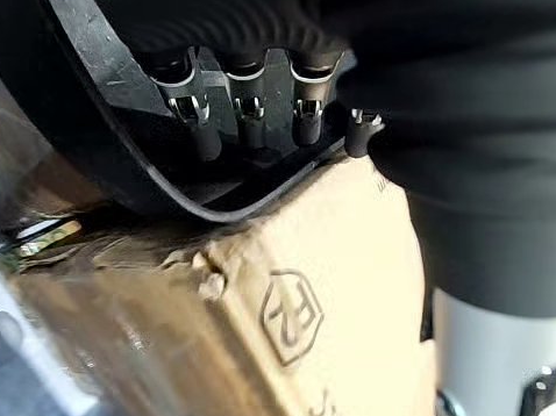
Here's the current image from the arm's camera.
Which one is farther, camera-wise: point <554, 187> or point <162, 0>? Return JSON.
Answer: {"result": "point <162, 0>"}
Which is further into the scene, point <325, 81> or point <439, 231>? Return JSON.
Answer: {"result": "point <325, 81>"}
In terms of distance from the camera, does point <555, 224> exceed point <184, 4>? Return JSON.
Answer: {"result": false}
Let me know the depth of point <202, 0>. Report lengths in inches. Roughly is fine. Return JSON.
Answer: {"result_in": 3}
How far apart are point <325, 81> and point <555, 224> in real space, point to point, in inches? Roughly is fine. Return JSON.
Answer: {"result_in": 4}
